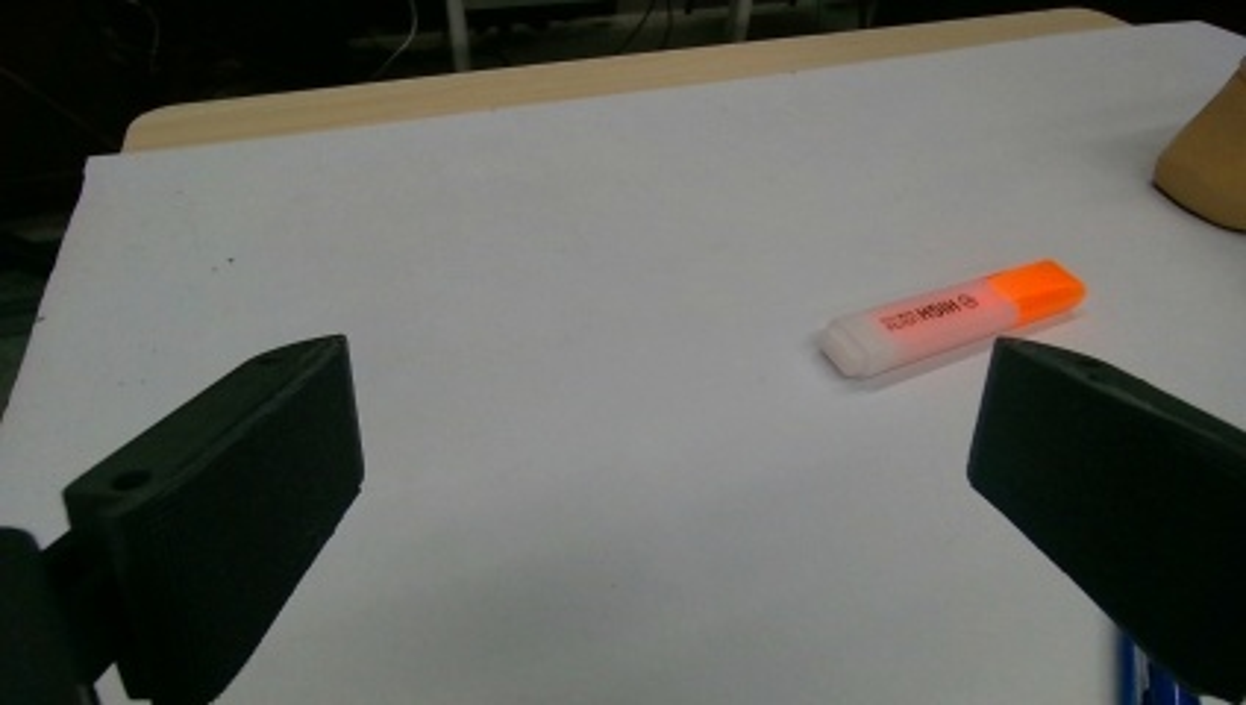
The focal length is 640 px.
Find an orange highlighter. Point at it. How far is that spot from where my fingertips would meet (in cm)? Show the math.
Where the fingertips would meet: pixel (677, 394), depth ≈ 11.4 cm
Orange highlighter: pixel (953, 312), depth ≈ 24.6 cm
Forward = object depth - fingertip depth = 24.6 - 11.4 = 13.2 cm
Right of the fingertips ≈ 11.8 cm
Down from the fingertips ≈ -2.3 cm
Distance = √(forward² + right² + down²) = √(13.2² + 11.8² + (-2.3)²) = 17.9 cm
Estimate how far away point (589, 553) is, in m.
0.186
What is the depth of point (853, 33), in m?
0.521
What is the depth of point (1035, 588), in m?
0.186
